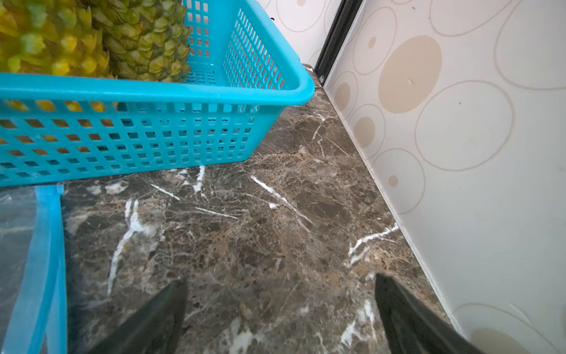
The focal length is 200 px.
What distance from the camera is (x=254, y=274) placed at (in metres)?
0.170

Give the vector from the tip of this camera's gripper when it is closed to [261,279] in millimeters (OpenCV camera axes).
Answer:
(-18, 32, 74)

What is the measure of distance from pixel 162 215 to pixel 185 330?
0.285 feet

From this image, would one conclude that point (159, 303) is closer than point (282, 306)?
Yes

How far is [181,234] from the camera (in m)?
0.171

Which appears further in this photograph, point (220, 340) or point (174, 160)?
point (174, 160)

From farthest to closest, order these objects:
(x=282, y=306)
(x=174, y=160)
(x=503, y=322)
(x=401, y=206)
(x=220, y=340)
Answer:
1. (x=401, y=206)
2. (x=503, y=322)
3. (x=174, y=160)
4. (x=282, y=306)
5. (x=220, y=340)

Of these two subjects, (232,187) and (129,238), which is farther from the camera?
(232,187)

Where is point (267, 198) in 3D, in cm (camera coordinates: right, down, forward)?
(-1.6, 2.3, 21.7)

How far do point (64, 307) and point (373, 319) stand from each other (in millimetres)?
227

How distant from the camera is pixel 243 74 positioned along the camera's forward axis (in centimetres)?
26.3

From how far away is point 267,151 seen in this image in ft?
0.849

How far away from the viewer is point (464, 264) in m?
0.243

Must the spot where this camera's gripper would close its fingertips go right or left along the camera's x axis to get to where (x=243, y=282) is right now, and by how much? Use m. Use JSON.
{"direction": "left", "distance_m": 0.033}

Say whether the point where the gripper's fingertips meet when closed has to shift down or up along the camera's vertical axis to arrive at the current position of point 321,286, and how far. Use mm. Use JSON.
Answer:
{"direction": "down", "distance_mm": 44}

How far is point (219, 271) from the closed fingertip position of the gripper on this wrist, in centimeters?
8.9

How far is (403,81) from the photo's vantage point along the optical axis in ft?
1.050

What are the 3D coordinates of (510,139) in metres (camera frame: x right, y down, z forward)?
(0.239, -0.035, 0.206)

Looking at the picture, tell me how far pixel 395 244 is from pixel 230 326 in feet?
0.639

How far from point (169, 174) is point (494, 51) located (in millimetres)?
370

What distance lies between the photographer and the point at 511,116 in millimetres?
206

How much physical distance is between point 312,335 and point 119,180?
0.209 m

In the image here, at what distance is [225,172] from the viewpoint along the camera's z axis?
0.726 feet

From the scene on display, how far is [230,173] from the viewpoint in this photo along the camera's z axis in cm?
22.3

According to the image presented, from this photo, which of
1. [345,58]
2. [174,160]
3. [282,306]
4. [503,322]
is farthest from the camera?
[345,58]

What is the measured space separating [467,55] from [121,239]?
1.329ft

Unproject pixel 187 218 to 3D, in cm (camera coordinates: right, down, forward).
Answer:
(-8.6, 3.6, 18.0)
